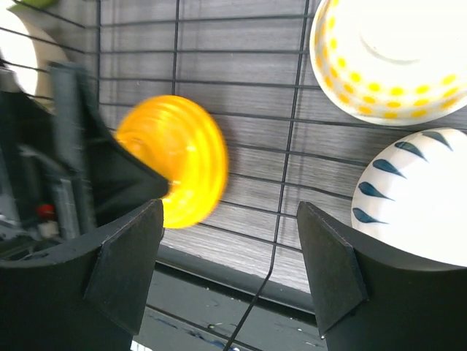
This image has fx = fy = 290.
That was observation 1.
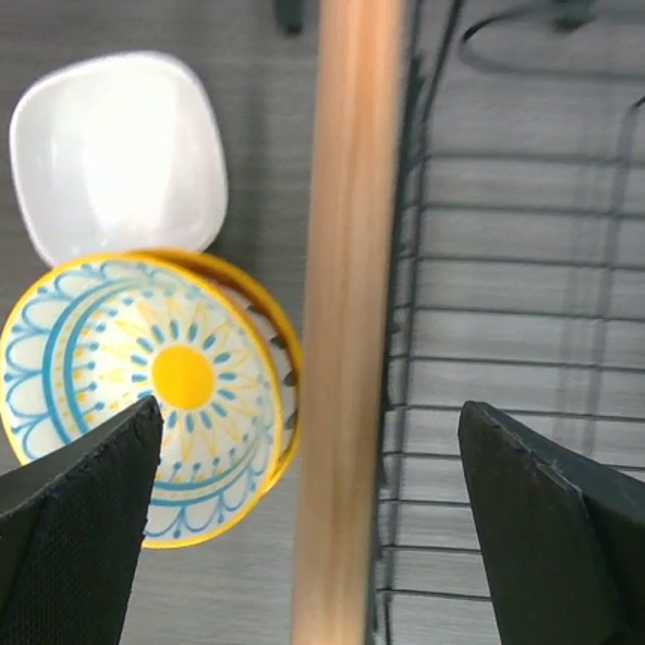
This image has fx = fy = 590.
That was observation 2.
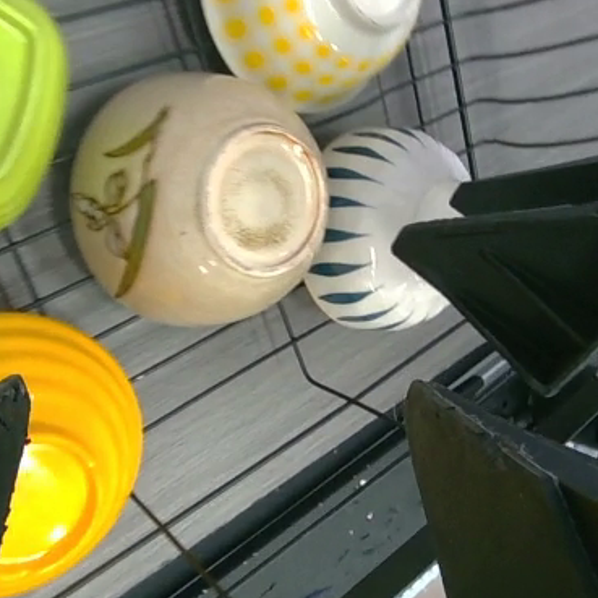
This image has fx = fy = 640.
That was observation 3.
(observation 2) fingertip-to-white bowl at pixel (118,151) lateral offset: 10cm left
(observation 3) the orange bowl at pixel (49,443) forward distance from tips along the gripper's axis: 3cm
